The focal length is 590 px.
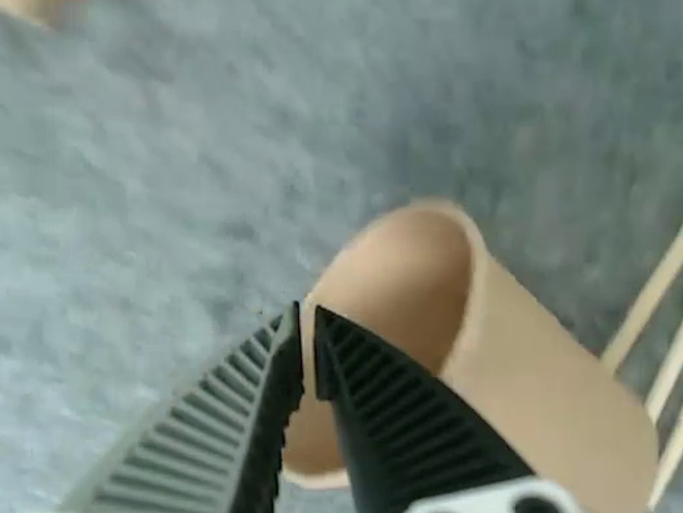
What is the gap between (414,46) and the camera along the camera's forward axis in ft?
0.521

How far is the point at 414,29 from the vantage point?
6.21 inches

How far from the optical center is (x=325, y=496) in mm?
206

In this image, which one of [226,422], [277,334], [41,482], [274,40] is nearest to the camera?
[226,422]

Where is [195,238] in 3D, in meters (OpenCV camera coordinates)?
(-0.042, -0.005, 0.174)

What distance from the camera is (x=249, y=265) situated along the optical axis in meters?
0.177

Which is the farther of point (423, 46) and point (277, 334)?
point (423, 46)

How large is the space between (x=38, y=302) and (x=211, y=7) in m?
0.099

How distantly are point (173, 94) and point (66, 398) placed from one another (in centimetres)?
10.1

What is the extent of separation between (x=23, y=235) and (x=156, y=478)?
116mm

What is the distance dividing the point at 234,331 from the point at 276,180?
4.9 centimetres

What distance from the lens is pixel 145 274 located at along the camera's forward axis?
0.178 metres

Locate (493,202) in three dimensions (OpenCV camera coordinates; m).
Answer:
(0.044, -0.016, 0.171)

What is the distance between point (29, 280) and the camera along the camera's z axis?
0.178m

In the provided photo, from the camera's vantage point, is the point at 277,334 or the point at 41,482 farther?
the point at 41,482

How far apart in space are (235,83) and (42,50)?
0.050 meters

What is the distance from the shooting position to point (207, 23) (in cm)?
15.8

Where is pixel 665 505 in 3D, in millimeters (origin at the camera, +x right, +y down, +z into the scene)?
(113, 87, 204)

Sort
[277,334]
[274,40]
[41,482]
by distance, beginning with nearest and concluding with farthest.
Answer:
1. [277,334]
2. [274,40]
3. [41,482]

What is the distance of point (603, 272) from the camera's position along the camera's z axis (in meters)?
0.178

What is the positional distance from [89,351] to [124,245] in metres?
0.036

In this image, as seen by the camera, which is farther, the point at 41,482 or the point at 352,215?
the point at 41,482

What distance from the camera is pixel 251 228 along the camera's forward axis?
0.173 meters
